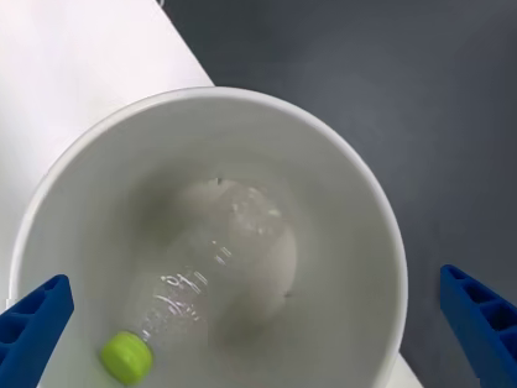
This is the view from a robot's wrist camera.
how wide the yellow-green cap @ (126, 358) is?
Somewhere near 3.1 cm.

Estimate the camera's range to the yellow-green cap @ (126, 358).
The depth is 29.5 cm.

